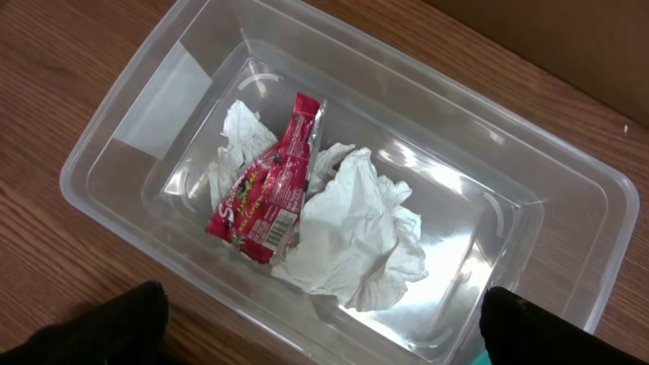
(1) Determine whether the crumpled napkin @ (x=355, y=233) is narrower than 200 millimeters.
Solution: yes
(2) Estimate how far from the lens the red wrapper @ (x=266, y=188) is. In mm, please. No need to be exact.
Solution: 267 millimeters
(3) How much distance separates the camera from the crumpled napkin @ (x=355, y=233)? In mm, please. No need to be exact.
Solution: 265 millimeters
